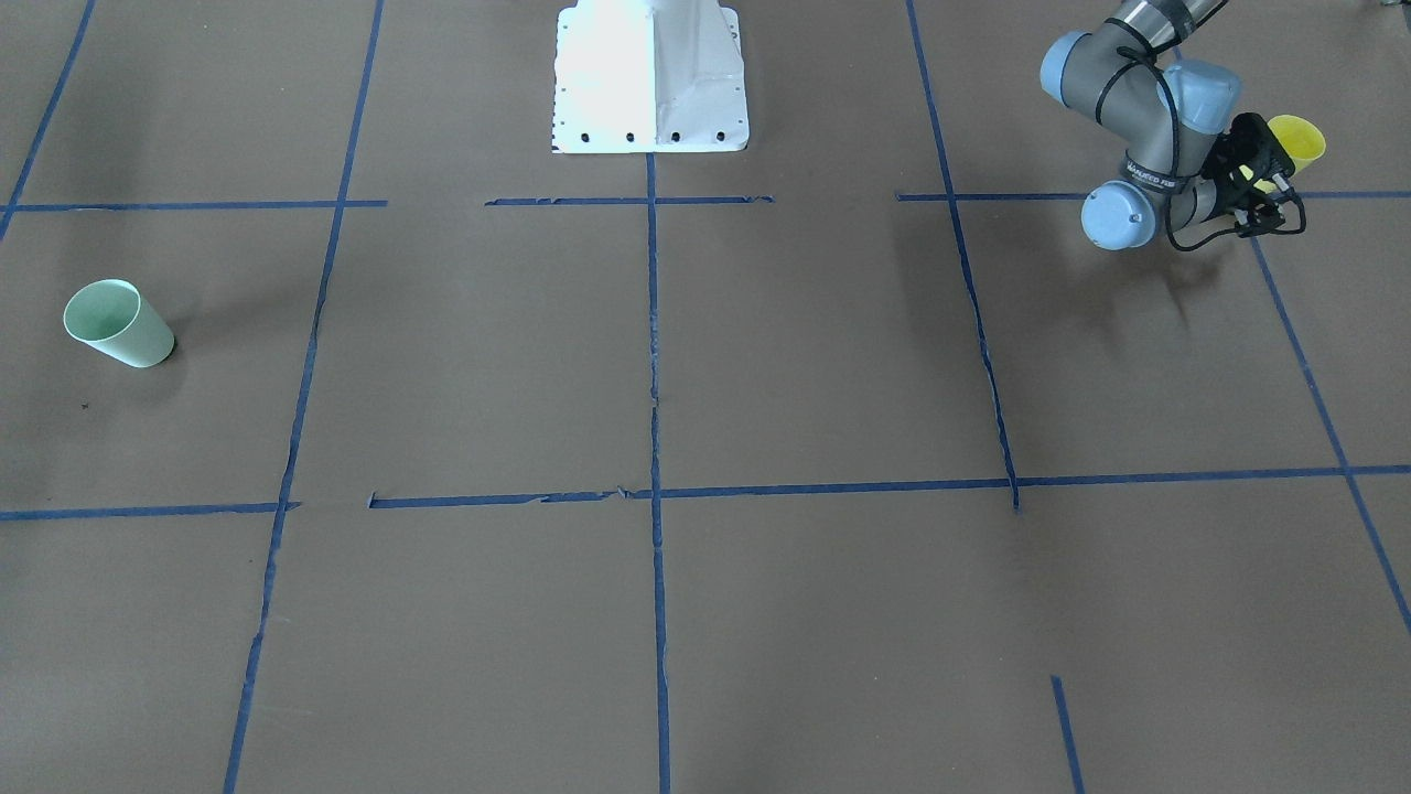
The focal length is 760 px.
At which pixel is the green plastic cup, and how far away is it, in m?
(111, 315), 0.850 m
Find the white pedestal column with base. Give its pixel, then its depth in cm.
(631, 76), 100.0 cm
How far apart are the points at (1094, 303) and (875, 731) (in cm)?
59.4
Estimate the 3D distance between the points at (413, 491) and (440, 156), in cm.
46.8
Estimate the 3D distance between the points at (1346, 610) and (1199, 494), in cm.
17.9
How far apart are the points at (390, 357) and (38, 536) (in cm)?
38.7
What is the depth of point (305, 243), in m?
0.950
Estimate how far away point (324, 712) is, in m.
0.731
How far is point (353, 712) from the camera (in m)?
0.733
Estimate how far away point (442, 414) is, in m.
0.865
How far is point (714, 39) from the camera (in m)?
1.012
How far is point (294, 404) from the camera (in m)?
0.858
